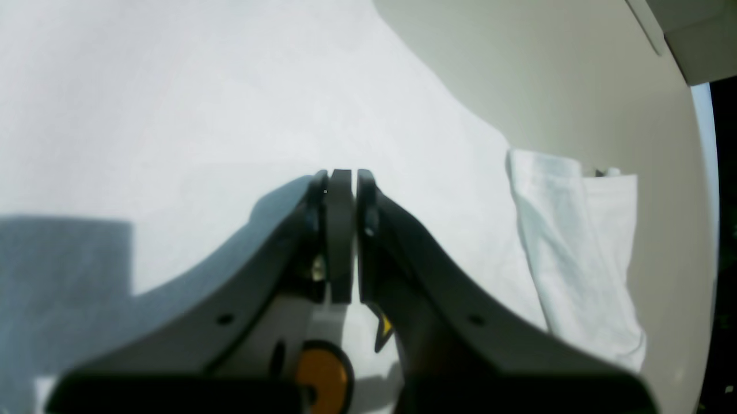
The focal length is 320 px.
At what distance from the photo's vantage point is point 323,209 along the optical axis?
0.316 feet

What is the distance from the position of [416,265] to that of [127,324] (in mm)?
90

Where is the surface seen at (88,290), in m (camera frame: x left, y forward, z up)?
(0.082, 0.092, -0.024)

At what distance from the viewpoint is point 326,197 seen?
9.8 centimetres

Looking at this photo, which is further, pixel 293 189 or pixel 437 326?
pixel 293 189

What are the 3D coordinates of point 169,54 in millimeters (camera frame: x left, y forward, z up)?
(69, 109, 53)

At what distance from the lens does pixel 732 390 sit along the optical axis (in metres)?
0.33

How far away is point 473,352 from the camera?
0.05m

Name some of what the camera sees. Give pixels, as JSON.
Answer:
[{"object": "sleeve", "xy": [576, 248]}]

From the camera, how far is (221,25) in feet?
0.39

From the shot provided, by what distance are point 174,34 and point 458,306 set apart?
0.13 meters

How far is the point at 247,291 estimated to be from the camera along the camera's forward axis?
66mm

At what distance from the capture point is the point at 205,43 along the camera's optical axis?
115 millimetres

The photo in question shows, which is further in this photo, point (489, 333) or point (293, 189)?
point (293, 189)

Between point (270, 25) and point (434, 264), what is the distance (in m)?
0.12

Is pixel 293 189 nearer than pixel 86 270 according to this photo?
No

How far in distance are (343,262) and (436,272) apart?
0.110ft

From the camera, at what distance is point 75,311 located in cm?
9.0
